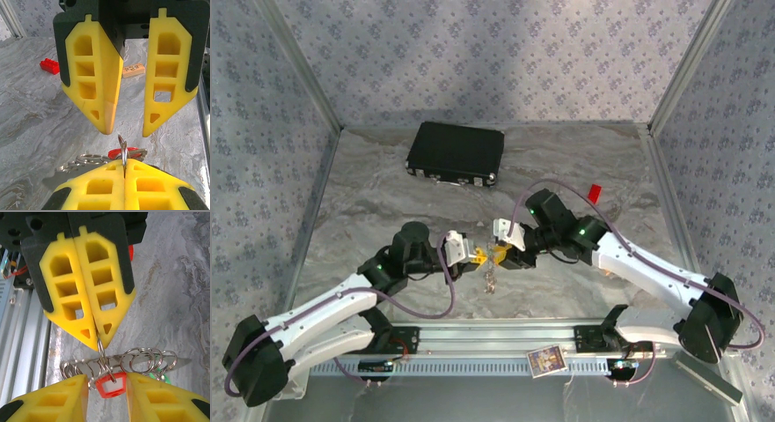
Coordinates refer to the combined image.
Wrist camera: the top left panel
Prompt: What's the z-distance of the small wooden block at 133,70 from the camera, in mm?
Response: 440mm

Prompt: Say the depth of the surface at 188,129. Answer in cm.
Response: 30.4cm

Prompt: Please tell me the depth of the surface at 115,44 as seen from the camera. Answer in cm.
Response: 11.6cm

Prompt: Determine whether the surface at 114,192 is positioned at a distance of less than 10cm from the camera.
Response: yes

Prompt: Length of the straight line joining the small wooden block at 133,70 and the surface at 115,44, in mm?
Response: 334mm

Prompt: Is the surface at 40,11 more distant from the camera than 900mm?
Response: no

